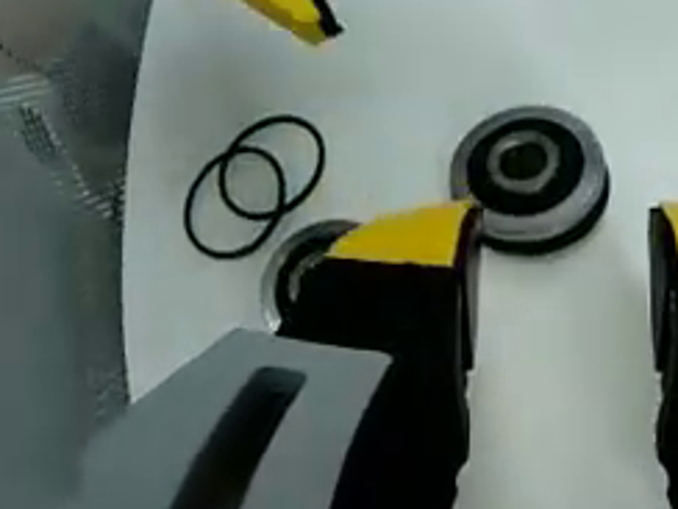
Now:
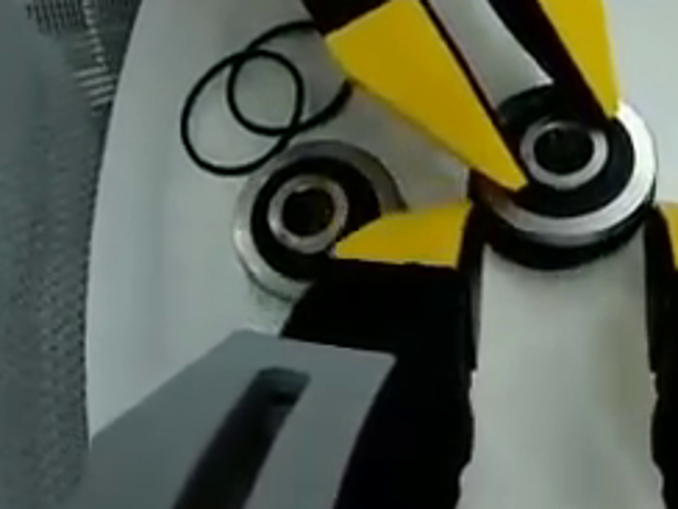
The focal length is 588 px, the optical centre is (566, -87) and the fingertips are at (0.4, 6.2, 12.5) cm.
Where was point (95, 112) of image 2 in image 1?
[107, 225]
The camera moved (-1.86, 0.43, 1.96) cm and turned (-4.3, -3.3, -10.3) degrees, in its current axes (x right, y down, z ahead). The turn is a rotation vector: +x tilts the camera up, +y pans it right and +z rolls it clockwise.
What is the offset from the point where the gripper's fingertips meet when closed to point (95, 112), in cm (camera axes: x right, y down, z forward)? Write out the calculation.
Same point in image 1: (107, 225)
Lens distortion: too large to triangulate
Depth by eye ≈ 15.5 cm
Right of the camera ≈ -17.2 cm
Down from the camera ≈ 7.3 cm
Offset = (right, down, depth) - fingertips = (-17.2, 7.3, 15.5) - (0.4, 6.2, 12.5) = (-17.6, 1.1, 3.0) cm
Would the fingertips close on that exact spot? no
